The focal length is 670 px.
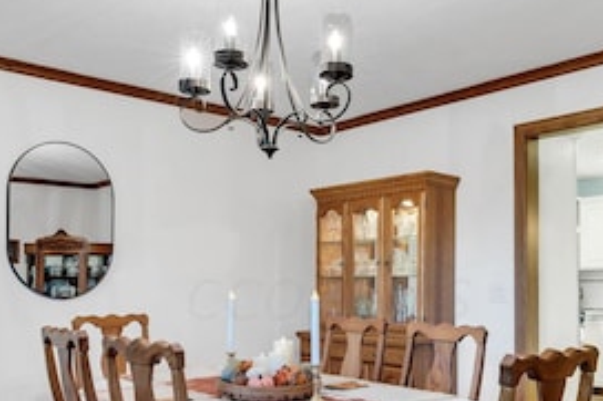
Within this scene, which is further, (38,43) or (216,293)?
(216,293)

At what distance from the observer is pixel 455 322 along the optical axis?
4.32m

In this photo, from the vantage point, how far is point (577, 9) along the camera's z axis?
3.20 m

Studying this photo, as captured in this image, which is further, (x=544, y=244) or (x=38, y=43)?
(x=544, y=244)

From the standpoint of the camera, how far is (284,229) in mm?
5226

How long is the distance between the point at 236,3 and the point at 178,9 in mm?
297

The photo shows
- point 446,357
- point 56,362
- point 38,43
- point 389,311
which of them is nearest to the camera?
point 56,362

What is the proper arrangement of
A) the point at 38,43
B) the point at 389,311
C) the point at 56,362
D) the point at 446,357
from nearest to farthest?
the point at 56,362
the point at 446,357
the point at 38,43
the point at 389,311

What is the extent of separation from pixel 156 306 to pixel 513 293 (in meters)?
2.30

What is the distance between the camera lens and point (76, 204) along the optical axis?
165 inches

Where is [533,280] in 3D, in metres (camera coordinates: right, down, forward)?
(1.43, 0.50, 4.04)

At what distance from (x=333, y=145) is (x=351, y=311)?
1.45m

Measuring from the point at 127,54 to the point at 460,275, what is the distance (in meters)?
2.43

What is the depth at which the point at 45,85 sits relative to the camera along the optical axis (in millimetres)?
4188

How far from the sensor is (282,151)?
5.33m

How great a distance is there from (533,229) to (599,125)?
0.71 metres

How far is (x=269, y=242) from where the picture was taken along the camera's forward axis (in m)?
5.11

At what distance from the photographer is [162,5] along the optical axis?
10.6 feet

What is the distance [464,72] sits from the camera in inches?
161

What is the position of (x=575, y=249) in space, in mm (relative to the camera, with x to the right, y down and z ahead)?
(2093, 382, 5015)

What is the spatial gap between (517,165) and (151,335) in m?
2.58

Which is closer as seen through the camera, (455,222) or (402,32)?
(402,32)

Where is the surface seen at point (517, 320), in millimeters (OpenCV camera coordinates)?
(1324, 736, 3970)
